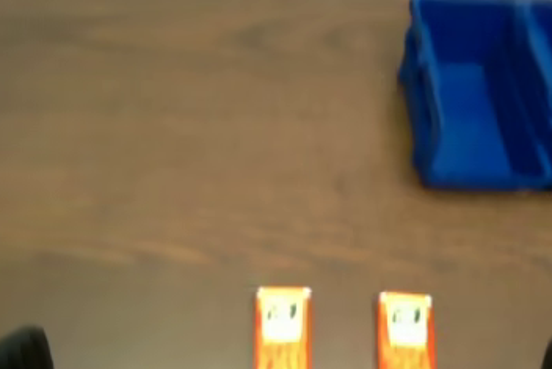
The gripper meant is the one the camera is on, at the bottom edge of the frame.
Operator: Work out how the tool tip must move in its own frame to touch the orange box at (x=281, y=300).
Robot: Left by 1.6 centimetres; down by 16.2 centimetres; forward by 20.5 centimetres.
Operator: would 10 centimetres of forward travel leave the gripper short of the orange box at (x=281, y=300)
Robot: Yep.
